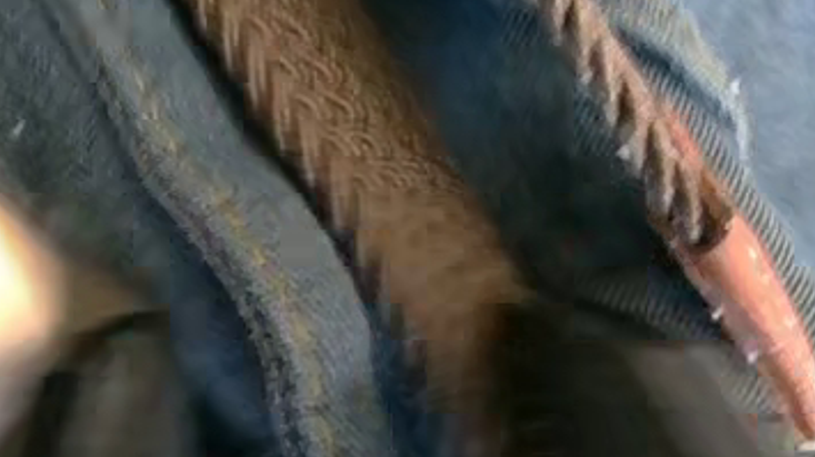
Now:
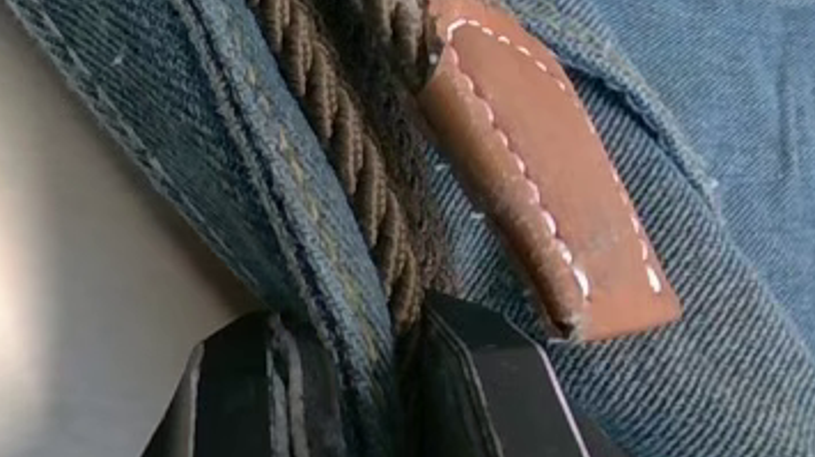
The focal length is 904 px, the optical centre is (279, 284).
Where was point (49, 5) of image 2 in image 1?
moved
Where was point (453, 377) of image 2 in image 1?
on the gripper
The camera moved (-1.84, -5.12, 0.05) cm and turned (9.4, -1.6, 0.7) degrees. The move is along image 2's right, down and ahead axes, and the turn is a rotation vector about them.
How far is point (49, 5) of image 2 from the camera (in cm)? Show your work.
Match in image 1: it moved, so can't triangulate
Estimated depth ≈ 9.0 cm
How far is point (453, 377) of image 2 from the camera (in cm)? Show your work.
Match in image 1: it moves with the camera, so can't triangulate
Estimated depth ≈ 7.6 cm
